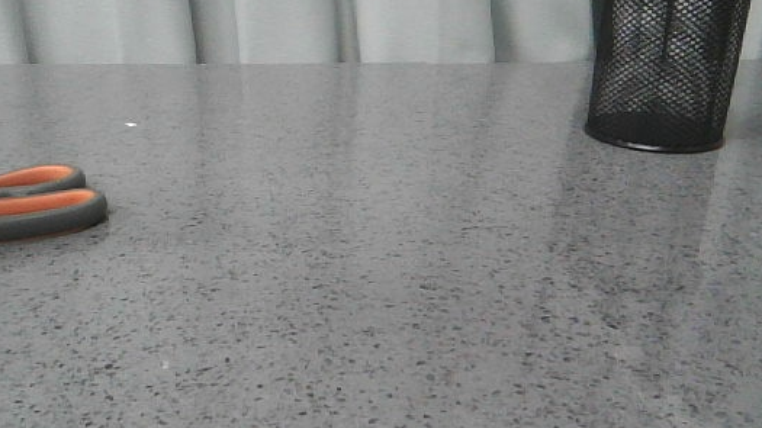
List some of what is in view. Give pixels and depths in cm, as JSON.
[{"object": "black mesh pen bucket", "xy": [668, 86], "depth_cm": 41.1}]
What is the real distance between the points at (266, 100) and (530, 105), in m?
0.269
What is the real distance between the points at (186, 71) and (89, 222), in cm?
38.2
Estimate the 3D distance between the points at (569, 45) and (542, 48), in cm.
2.7
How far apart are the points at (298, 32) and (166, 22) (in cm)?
12.2
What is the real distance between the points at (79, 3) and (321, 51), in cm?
24.2
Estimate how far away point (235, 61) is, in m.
0.711
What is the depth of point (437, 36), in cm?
65.9
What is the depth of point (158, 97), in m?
0.683
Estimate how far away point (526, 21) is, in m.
0.702
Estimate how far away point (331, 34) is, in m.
0.678
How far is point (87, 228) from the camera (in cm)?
32.7
